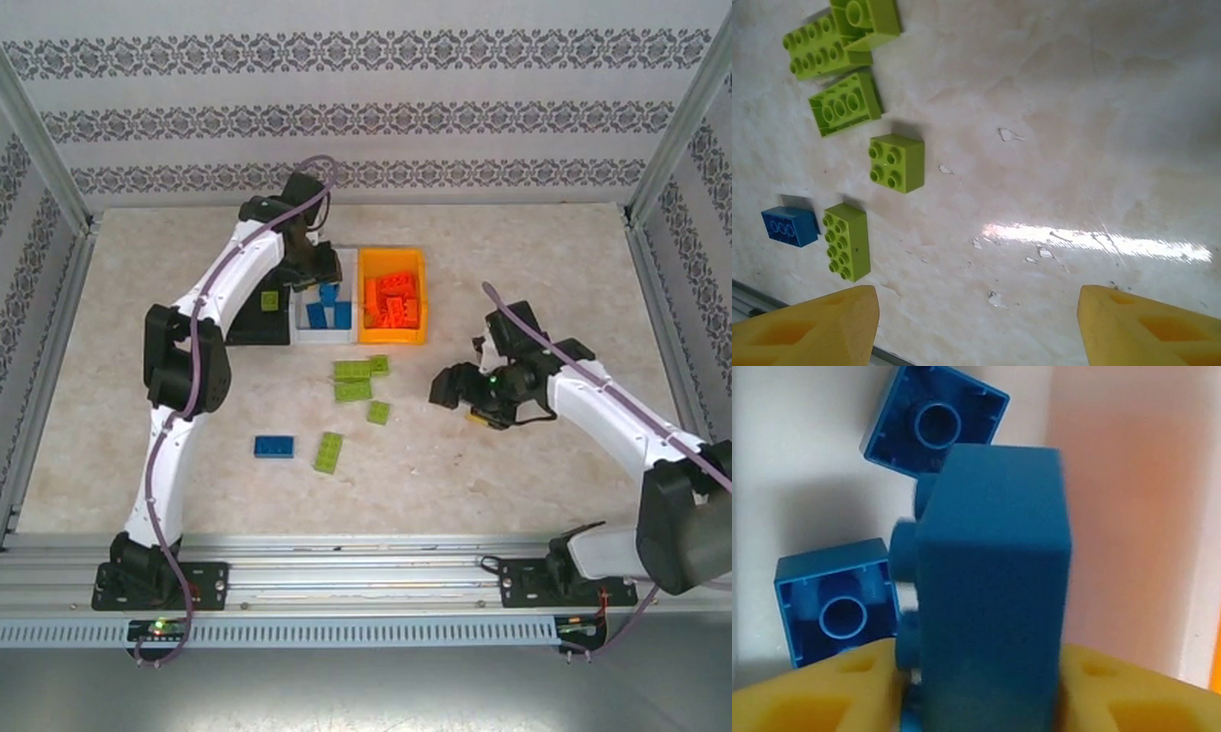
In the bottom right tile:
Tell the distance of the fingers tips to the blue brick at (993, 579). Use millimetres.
Around 36 mm
